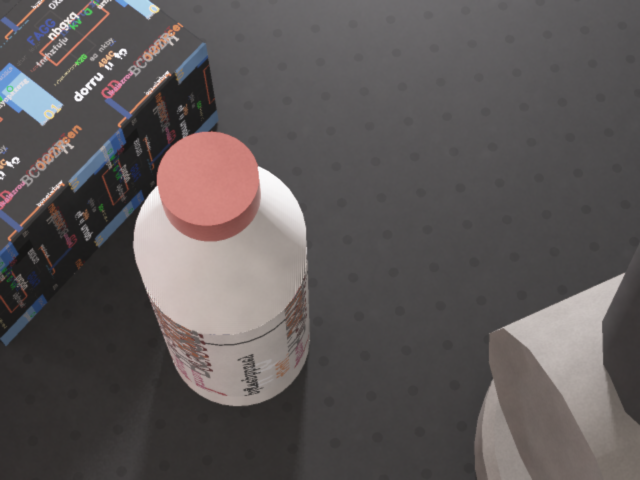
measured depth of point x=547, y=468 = 445 mm
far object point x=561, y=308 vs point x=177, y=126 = Point x=177, y=126
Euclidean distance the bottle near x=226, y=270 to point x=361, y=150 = 171 mm
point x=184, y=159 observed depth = 401 mm
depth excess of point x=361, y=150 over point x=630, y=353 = 209 mm
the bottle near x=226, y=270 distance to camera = 420 mm
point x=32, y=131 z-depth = 506 mm
